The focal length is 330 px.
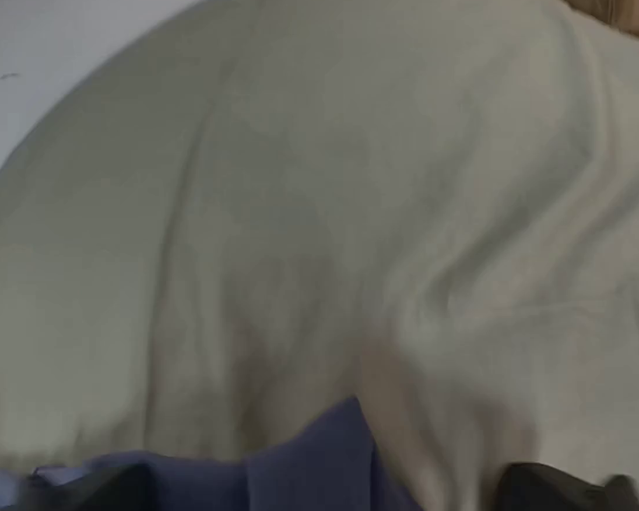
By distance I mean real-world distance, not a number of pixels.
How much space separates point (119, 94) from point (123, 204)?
0.854 feet

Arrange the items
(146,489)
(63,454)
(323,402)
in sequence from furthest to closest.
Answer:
(63,454) > (323,402) > (146,489)

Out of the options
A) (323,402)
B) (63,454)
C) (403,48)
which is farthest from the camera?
(403,48)

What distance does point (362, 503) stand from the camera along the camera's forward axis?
0.071 m

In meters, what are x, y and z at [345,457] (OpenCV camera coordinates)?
(0.007, 0.058, 0.082)

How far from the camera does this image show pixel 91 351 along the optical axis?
148 millimetres

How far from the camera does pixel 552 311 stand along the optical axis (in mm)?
96

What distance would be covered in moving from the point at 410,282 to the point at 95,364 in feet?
0.528

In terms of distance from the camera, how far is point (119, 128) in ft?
0.918

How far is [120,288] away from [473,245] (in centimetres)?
17.4

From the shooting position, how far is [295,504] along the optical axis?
70 mm

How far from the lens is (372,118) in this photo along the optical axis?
0.550 feet

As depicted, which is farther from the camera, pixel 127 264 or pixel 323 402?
pixel 127 264

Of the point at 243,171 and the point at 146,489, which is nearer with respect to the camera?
the point at 146,489

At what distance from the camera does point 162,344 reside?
0.442 ft

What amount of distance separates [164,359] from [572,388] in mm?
160

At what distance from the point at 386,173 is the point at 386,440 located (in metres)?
0.110

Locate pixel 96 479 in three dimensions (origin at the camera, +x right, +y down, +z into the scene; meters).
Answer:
(-0.058, 0.053, 0.057)

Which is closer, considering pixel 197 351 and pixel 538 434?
pixel 538 434

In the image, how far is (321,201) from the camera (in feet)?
0.483

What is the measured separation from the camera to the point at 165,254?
0.532ft

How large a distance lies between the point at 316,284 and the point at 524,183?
0.099 meters

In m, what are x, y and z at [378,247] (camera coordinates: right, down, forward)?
(0.023, -0.003, 0.127)
